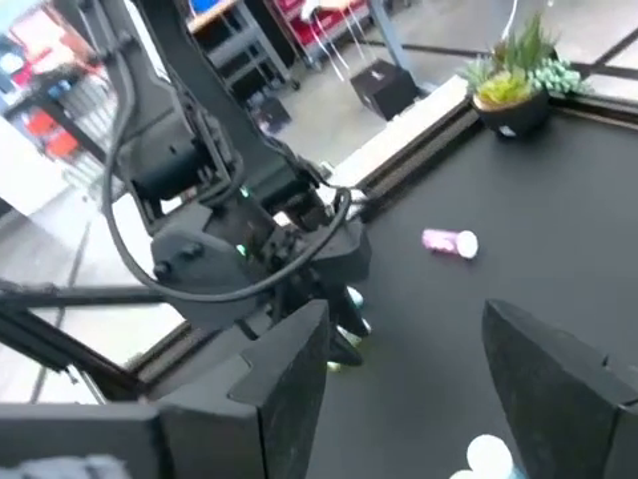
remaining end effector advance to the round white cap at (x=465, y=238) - 355 mm
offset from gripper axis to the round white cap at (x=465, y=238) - Right by 103 mm and down by 109 mm
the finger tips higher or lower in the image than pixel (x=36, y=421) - Higher
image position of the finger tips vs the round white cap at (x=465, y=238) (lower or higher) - Lower
